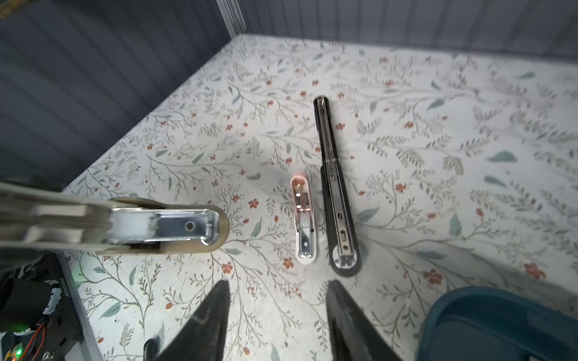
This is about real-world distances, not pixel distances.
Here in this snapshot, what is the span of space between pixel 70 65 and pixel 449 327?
786 millimetres

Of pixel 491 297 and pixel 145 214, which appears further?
pixel 491 297

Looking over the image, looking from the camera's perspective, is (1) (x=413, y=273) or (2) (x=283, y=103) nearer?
(1) (x=413, y=273)

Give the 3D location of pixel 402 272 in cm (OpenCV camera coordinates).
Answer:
(14.2, 10.3, 23.1)

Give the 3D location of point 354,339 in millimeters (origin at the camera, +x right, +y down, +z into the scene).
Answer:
(25, 50, 66)

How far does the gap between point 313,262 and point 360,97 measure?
30.3cm

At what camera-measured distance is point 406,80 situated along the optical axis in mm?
384

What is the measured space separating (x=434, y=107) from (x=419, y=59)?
132mm

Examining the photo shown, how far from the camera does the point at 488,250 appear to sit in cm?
22.1

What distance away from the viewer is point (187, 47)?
0.638 metres

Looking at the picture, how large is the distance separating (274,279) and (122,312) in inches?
9.02

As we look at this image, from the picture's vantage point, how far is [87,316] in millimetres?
304

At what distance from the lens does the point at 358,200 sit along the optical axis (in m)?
0.288

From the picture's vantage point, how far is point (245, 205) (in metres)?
0.333

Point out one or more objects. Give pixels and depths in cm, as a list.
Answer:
- black stapler [334, 193]: 27.4 cm
- small cream stapler [166, 226]: 10.9 cm

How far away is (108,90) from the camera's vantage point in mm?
528

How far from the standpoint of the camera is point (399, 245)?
9.69 inches

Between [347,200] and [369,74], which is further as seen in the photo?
[369,74]
